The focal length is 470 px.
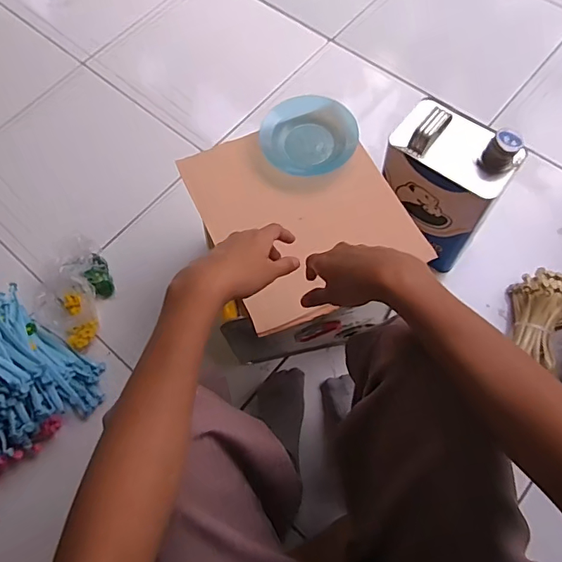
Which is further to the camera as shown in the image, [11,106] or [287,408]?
[11,106]

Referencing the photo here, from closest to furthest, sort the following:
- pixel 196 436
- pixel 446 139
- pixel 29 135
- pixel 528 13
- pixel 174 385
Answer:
pixel 174 385
pixel 196 436
pixel 446 139
pixel 29 135
pixel 528 13

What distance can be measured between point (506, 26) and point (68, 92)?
104.1 centimetres

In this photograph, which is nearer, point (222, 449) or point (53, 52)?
point (222, 449)

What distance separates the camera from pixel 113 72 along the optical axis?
104.0cm

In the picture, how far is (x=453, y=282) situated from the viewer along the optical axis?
43.94 inches

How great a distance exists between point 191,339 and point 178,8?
1008 mm

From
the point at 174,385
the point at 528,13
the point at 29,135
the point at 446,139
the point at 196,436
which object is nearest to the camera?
the point at 174,385

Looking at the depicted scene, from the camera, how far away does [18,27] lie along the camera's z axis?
1.106 m

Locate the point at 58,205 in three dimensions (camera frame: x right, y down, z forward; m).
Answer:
(-0.436, -0.149, 0.933)

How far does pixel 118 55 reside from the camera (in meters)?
1.055

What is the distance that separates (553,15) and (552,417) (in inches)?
43.45

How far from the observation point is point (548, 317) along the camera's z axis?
74.2 cm

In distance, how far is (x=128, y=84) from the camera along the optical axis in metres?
1.036

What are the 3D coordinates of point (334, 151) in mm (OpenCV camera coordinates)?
(72, -172, 633)

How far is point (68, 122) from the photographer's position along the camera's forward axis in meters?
1.008

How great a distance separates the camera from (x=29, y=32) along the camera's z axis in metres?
1.097

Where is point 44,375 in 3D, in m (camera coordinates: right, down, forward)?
(-0.351, 0.141, 0.705)

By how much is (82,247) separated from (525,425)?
73.4 centimetres

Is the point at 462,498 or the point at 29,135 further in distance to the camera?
the point at 29,135

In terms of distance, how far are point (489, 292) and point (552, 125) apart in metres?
0.516

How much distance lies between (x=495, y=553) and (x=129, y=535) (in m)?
0.295

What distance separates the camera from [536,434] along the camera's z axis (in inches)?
12.86
